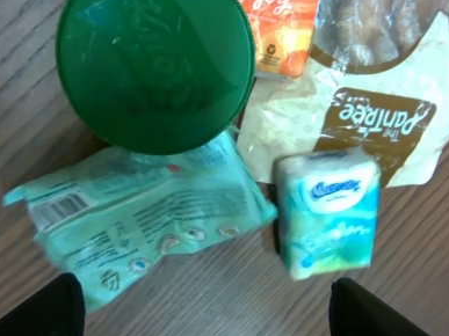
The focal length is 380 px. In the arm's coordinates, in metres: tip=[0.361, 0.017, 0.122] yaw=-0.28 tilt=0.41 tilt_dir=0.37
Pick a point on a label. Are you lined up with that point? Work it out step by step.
Label: at (377, 121)
Going straight down, the gripper lands at: (151, 192)
Gap right in the image ≈ 0.129 m
Gap up in the image ≈ 0.034 m
Image right, in the arm's axes = (cos(yaw), sin(yaw)) = (cos(-0.28), sin(-0.28)) = (0.961, -0.276)
Image up, in the arm's axes = (-sin(yaw), cos(yaw)) = (0.276, 0.961)
Move = gap right × image right + gap up × image up = 0.129 × (0.961, -0.276) + 0.034 × (0.276, 0.961) = (0.133, -0.003) m
Target = tip + move = (0.361, 0.017) + (0.133, -0.003) = (0.494, 0.014) m
Distance to move = √(0.133² + (-0.003)²) = 0.133 m
Lined up (within 0.02 m)? 0.133 ≥ 0.02, so no
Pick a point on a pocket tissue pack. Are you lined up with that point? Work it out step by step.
Pocket tissue pack: at (326, 181)
Going straight down, the gripper lands at: (151, 192)
Gap right in the image ≈ 0.090 m
Gap up in the image ≈ 0.003 m
Image right, in the arm's axes = (cos(yaw), sin(yaw)) = (cos(-0.28), sin(-0.28)) = (0.961, -0.276)
Image up, in the arm's axes = (-sin(yaw), cos(yaw)) = (0.276, 0.961)
Move = gap right × image right + gap up × image up = 0.090 × (0.961, -0.276) + 0.003 × (0.276, 0.961) = (0.087, -0.022) m
Target = tip + move = (0.361, 0.017) + (0.087, -0.022) = (0.448, -0.005) m
Distance to move = √(0.087² + (-0.022)²) = 0.090 m
Lined up (within 0.02 m)? 0.090 ≥ 0.02, so no
